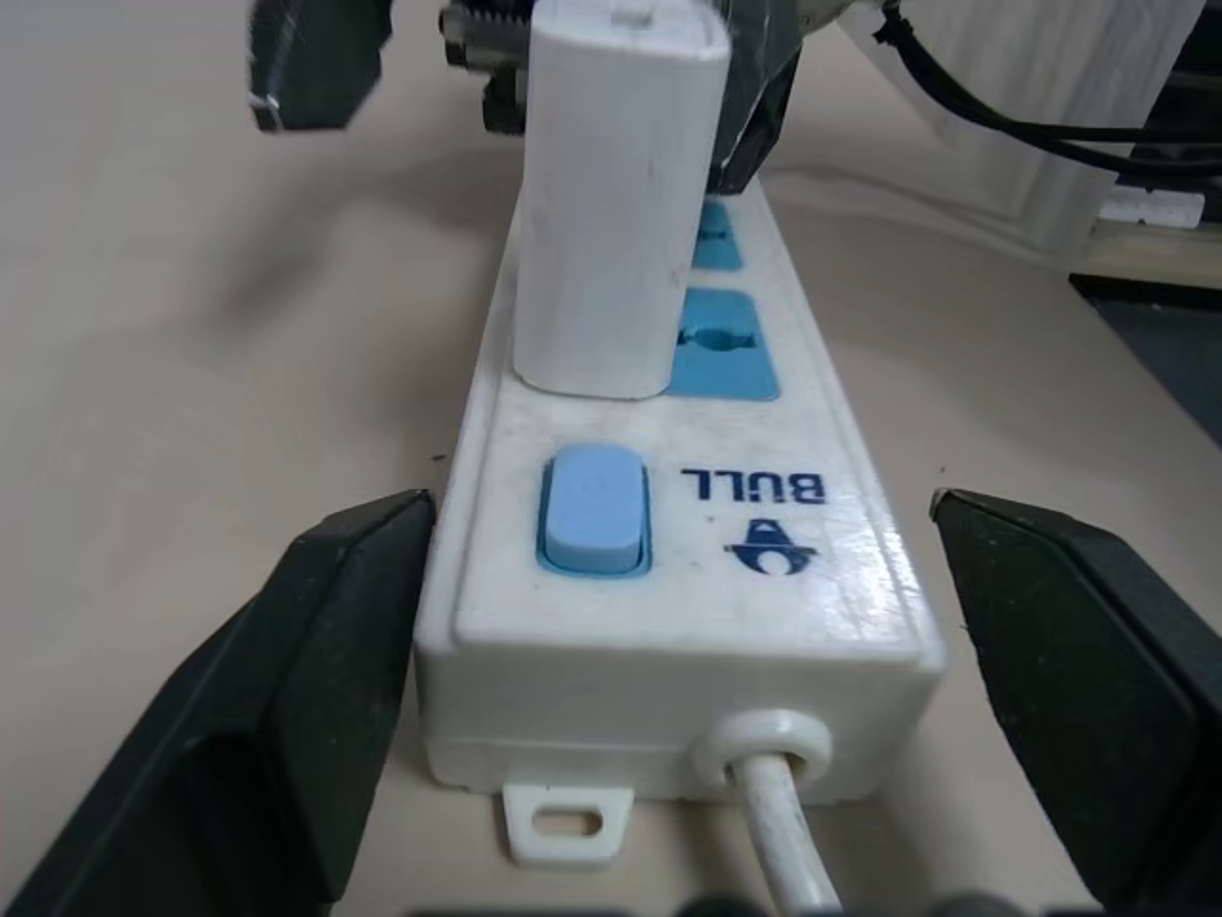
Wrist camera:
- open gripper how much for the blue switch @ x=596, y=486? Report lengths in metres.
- 0.012 m
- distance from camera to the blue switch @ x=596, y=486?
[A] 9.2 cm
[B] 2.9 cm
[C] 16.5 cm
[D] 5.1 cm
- A
